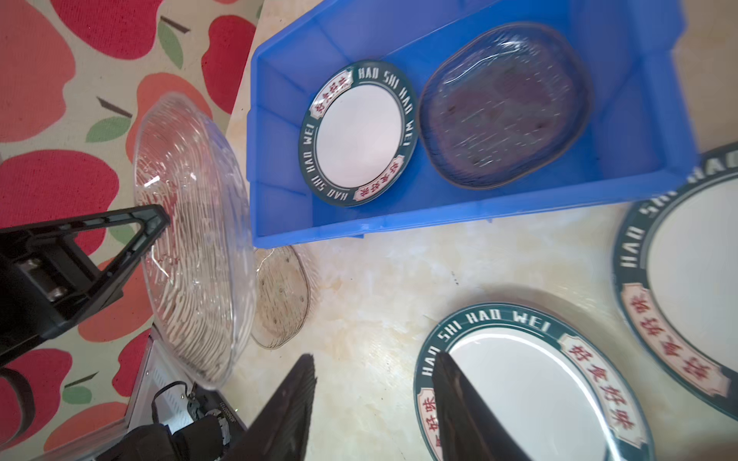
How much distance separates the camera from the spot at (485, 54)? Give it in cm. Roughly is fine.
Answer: 26 cm
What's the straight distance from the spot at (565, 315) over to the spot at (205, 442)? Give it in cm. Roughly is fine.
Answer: 51 cm
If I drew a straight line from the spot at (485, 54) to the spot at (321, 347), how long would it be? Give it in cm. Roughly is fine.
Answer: 38 cm
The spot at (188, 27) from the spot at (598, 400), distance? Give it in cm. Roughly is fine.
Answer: 76 cm
